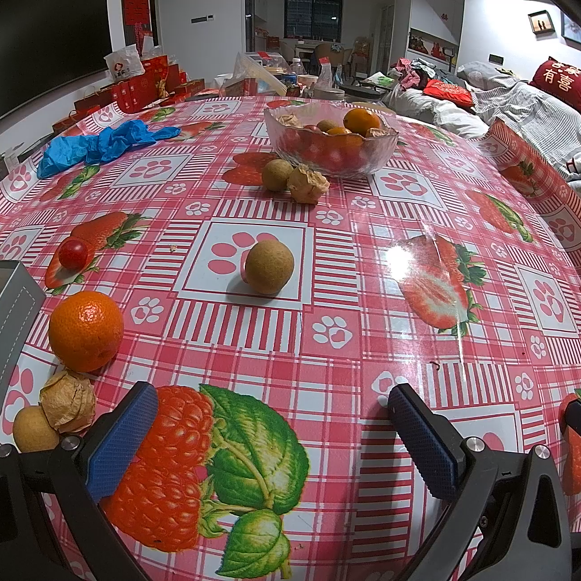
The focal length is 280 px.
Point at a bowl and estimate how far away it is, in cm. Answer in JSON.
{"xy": [352, 156], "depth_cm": 19.8}
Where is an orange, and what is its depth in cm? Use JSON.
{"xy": [86, 327], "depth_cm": 9.8}
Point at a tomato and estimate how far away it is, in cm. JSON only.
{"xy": [73, 250], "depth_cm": 15.0}
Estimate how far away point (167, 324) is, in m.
0.14
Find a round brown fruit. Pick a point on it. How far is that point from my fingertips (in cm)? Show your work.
Where the fingertips would meet: at (271, 377), depth ≈ 13.1 cm
Round brown fruit: at (270, 261), depth ≈ 13.1 cm
Ahead = object depth - fingertip depth = 13.1 - 13.1 = 0.0 cm
Right of the fingertips ≈ -0.1 cm
Down from the fingertips ≈ -5.6 cm
Distance = √(ahead² + right² + down²) = √(0.0² + (-0.1)² + (-5.6)²) = 5.6 cm
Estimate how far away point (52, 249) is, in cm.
17.6
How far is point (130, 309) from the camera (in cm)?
14.0
